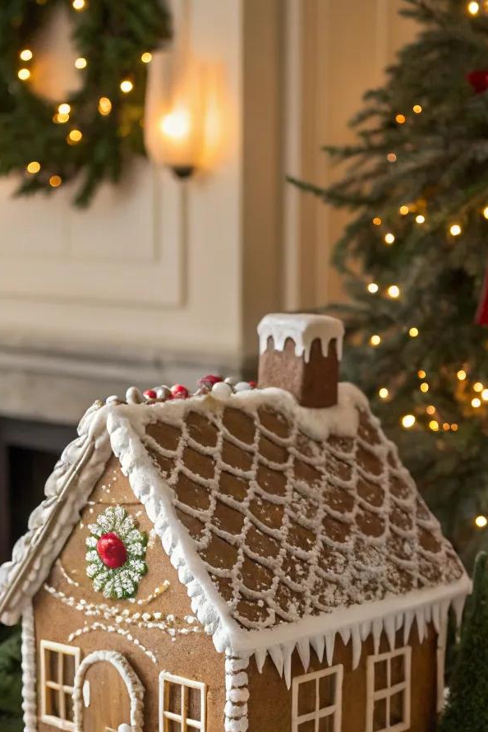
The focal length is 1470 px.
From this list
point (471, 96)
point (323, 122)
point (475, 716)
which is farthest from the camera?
point (323, 122)

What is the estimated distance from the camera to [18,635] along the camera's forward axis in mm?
2659

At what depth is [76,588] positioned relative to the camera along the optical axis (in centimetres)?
223

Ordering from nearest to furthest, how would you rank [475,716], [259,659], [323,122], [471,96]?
[259,659] → [475,716] → [471,96] → [323,122]

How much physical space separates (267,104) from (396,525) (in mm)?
2294

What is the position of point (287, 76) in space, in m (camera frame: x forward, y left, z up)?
(4.47, -0.13, 0.87)

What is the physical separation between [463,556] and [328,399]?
1087 mm

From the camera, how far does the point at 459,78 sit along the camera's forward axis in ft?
11.3

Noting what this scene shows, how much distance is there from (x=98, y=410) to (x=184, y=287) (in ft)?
7.99

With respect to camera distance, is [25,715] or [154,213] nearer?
[25,715]

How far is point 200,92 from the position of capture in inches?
176

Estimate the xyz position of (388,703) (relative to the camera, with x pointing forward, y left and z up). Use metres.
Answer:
(2.34, -0.23, -0.54)

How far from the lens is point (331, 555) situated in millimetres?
2238

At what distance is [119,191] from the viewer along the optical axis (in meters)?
4.78

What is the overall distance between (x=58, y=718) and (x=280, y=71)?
265 centimetres

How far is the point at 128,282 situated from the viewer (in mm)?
4775

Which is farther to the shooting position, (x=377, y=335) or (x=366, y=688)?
(x=377, y=335)

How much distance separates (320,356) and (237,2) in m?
2.21

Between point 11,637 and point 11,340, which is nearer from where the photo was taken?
point 11,637

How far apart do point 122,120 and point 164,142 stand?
1.01 feet

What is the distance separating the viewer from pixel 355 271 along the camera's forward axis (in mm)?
4621

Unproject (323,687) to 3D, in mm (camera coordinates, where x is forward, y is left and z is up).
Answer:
(2198, -120, -485)

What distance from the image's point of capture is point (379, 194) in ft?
11.8
